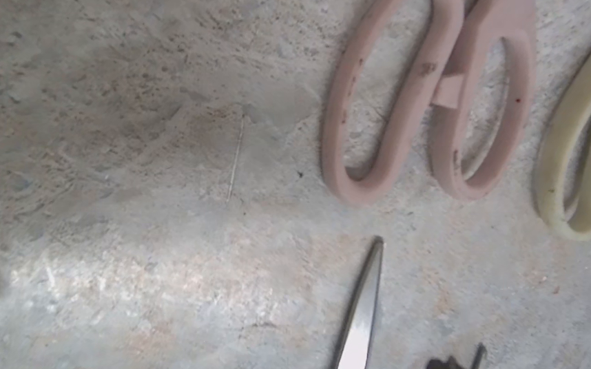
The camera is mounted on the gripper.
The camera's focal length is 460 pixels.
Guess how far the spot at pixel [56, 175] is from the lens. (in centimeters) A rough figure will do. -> about 10 cm
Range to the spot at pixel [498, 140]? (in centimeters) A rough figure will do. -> about 17 cm
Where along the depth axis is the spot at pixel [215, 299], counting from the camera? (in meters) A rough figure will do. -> about 0.14 m
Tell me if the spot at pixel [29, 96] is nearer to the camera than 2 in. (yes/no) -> no
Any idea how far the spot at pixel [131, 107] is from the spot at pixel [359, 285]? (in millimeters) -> about 95 mm
